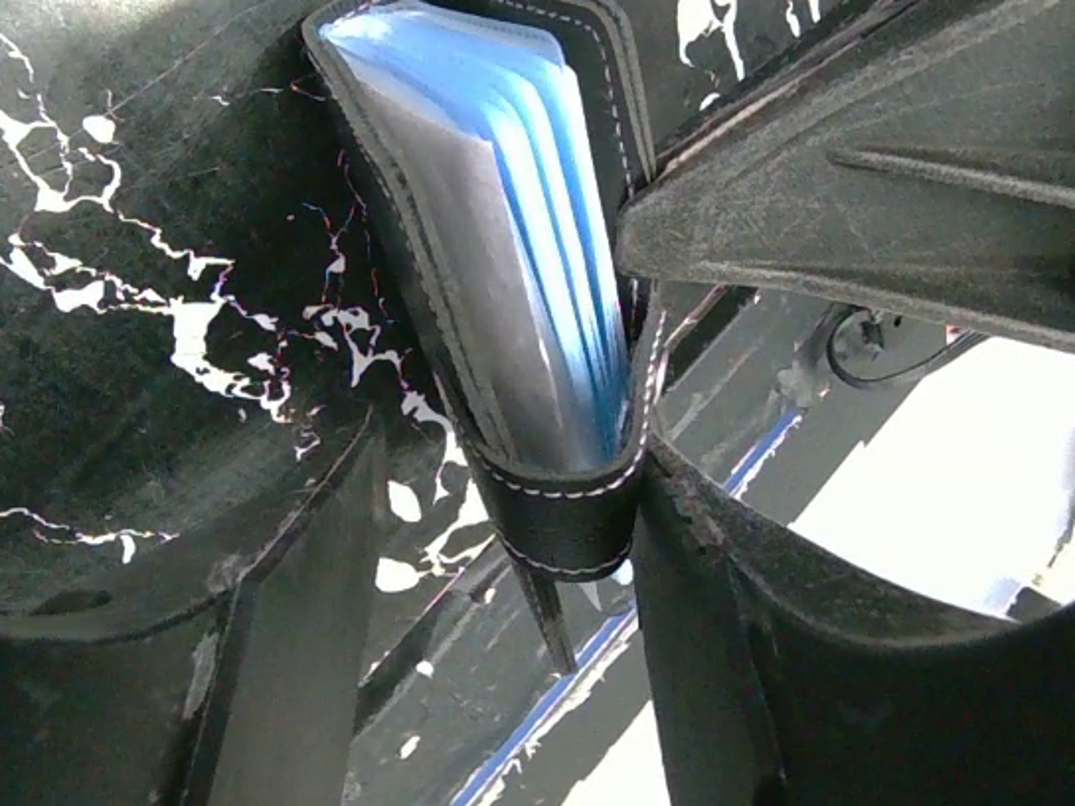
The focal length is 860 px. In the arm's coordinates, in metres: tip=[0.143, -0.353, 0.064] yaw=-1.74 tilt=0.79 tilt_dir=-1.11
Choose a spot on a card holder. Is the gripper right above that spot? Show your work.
Card holder: pixel (560, 510)
Spot straight below the gripper: (358, 347)
Offset right in the picture ≈ -0.009 m (measured in the arm's xy plane; from this camera angle, the point appears right of the landing spot)
Offset up in the picture ≈ 0.004 m
Picture right, in the arm's axes = (cos(yaw), sin(yaw)) = (cos(-1.74), sin(-1.74)) = (-0.168, -0.986)
Picture up, in the arm's axes = (-sin(yaw), cos(yaw)) = (0.986, -0.168)
Move = offset right * picture right + offset up * picture up = -0.009 * (-0.168, -0.986) + 0.004 * (0.986, -0.168) = (0.005, 0.008) m
Target = tip + move = (0.143, -0.353) + (0.005, 0.008) = (0.148, -0.345) m
Distance to move = sqrt(0.005^2 + 0.008^2) = 0.009 m
Lined up (within 0.02 m)? 0.009 < 0.02, so yes
